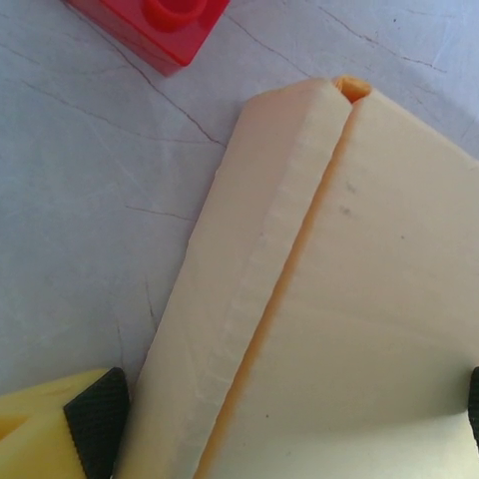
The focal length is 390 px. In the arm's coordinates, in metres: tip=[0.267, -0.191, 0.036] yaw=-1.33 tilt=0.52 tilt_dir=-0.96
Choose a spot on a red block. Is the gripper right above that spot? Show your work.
Red block: at (154, 26)
Spot straight below the gripper: (296, 389)
Offset right in the picture ≈ -0.025 m
Offset up in the picture ≈ 0.075 m
Picture right, in the arm's axes = (cos(yaw), sin(yaw)) = (cos(-1.33), sin(-1.33)) = (0.238, -0.971)
Picture up, in the arm's axes = (-sin(yaw), cos(yaw)) = (0.971, 0.238)
Move = offset right × picture right + offset up × picture up = -0.025 × (0.238, -0.971) + 0.075 × (0.971, 0.238) = (0.067, 0.042) m
New position = tip + move = (0.267, -0.191) + (0.067, 0.042) = (0.334, -0.149) m
Length of the move = √(0.067² + 0.042²) = 0.079 m
Lined up (within 0.02 m)? 0.079 ≥ 0.02, so no
